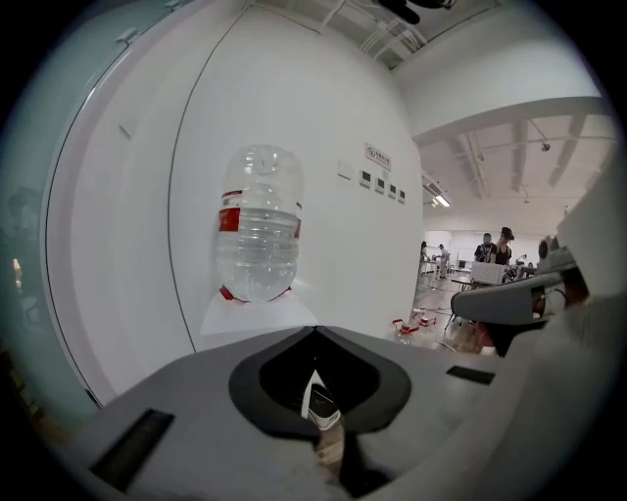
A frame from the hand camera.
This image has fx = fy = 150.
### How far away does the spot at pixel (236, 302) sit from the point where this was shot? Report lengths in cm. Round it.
39 cm.

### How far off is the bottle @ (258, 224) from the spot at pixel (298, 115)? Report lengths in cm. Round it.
approx 65 cm

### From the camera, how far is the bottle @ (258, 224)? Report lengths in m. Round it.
0.34 m from the camera.

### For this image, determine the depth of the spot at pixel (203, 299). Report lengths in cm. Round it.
47 cm.

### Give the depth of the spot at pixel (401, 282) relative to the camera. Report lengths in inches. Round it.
Roughly 42 in from the viewpoint.

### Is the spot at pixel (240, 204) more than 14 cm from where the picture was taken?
Yes.

